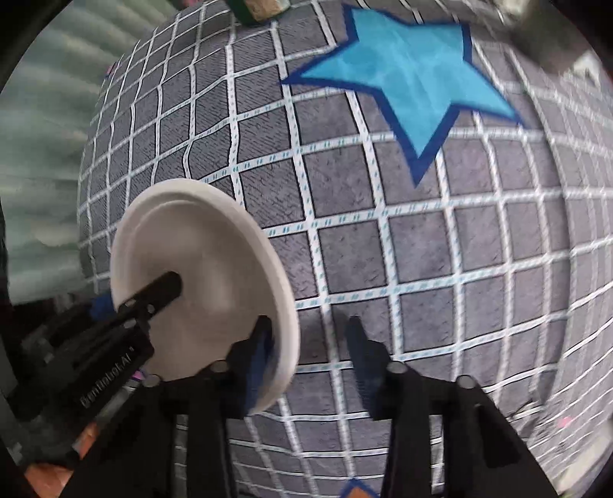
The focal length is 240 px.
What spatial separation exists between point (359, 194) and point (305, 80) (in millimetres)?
78

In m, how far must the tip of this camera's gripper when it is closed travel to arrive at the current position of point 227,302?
0.05

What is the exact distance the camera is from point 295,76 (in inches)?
4.33

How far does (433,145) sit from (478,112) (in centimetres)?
4.4

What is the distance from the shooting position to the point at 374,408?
0.199 ft

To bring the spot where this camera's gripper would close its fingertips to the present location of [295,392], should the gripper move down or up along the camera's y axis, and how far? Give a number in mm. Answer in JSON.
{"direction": "down", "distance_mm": 45}

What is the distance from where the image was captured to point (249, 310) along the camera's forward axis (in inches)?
4.95

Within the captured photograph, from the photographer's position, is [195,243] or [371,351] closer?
[371,351]

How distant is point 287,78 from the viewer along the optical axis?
0.364ft

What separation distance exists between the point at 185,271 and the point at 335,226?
0.09 metres

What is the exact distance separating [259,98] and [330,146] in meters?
0.06

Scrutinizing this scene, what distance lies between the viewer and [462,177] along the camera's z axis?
0.10 metres

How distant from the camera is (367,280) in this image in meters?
0.11

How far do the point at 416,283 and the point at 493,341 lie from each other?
0.07 meters

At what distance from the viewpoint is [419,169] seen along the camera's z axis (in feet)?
0.34

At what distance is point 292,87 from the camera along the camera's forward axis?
11.1 centimetres

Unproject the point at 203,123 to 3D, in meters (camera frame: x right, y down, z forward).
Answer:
(-0.068, -0.089, 0.125)

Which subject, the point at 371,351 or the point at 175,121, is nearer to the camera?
the point at 371,351

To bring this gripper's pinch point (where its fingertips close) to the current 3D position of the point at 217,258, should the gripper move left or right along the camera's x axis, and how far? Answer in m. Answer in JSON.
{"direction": "left", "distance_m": 0.051}

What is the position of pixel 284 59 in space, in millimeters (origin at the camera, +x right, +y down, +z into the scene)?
(-15, -128, 110)

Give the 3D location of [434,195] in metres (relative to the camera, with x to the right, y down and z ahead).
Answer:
(0.063, -0.032, 0.102)

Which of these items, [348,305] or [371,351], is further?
[348,305]

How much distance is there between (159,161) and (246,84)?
0.268 ft

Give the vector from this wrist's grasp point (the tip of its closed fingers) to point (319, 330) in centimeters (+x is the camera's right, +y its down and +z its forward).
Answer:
(0.5, 0.2, -0.7)

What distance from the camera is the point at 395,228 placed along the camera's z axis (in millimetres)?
108
